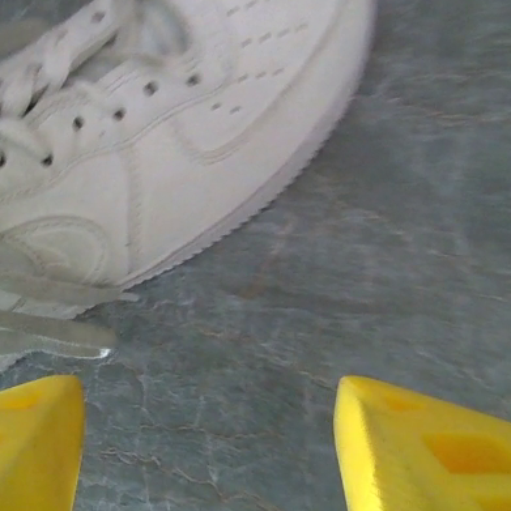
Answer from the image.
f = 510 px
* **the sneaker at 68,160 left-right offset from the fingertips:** left 1.7in
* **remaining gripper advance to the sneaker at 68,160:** 3.0in
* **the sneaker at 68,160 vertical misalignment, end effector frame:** up 0.7in
